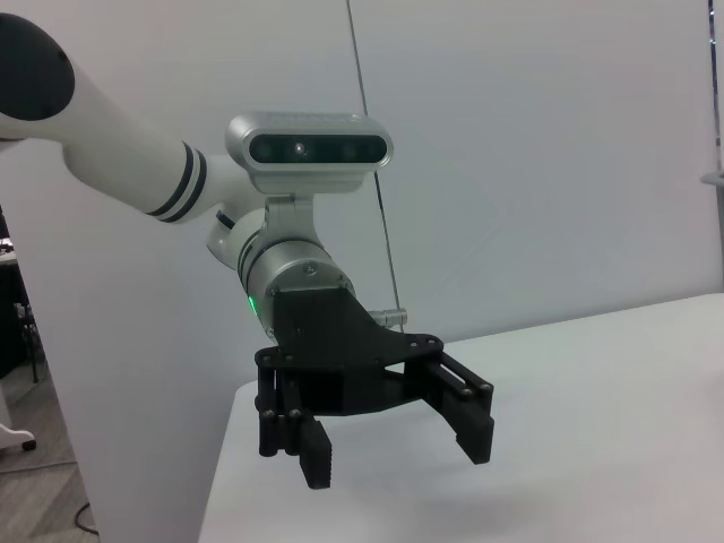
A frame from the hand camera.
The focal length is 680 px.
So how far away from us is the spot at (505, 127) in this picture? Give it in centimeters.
77.4 cm

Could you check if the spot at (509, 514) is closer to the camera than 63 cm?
Yes

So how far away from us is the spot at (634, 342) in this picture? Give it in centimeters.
70.9 cm

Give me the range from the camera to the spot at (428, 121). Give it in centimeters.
77.3 cm

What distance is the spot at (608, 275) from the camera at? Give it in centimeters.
81.1 cm

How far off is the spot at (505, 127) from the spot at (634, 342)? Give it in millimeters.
272 mm

